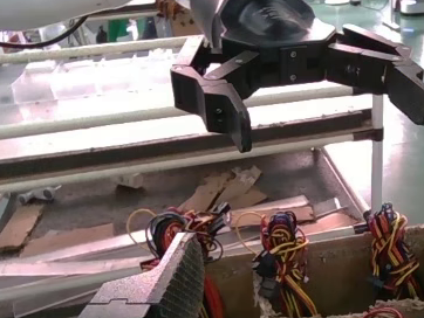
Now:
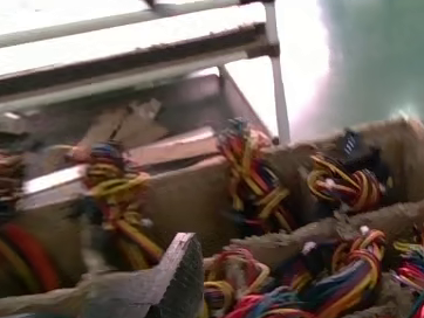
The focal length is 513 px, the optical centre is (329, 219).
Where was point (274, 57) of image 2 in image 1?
[376, 141]
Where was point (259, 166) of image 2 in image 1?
[398, 242]
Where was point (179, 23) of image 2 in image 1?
[298, 107]
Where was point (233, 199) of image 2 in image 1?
[373, 267]
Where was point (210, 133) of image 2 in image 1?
[304, 202]
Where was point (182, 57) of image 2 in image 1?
[297, 136]
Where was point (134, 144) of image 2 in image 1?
[236, 206]
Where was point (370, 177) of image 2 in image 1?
out of view
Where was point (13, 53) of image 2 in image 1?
[158, 123]
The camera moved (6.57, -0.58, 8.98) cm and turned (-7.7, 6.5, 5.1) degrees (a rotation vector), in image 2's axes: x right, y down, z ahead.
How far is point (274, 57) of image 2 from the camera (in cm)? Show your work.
In image 1: (376, 141)
Lens distortion: small
Without the rotation = (376, 141) rotated by (7.7, -6.5, -5.1) degrees = (308, 68)
Parallax in x = 308 − 274 = 34 px
Pixels from centre = 308 − 329 = -21 px
Depth = (focal length × move right − pixels from centre × move ahead) ÷ parallax = (513 × 6.57 − (-21) × 8.98) ÷ 34 = (3370.41 − (-188.58)) ÷ 34 = 3558.99 ÷ 34 = 104.7 cm
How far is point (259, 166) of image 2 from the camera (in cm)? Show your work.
In image 1: (398, 242)
Lens distortion: small
Without the rotation = (398, 242) rotated by (7.7, -6.5, -5.1) degrees = (338, 169)
Parallax in x = 338 − 259 = 79 px
Pixels from centre = 338 − 329 = 9 px
Depth = (focal length × move right − pixels from centre × move ahead) ÷ parallax = (513 × 6.57 − 9 × 8.98) ÷ 79 = (3370.41 − 80.82) ÷ 79 = 3289.59 ÷ 79 = 41.6 cm
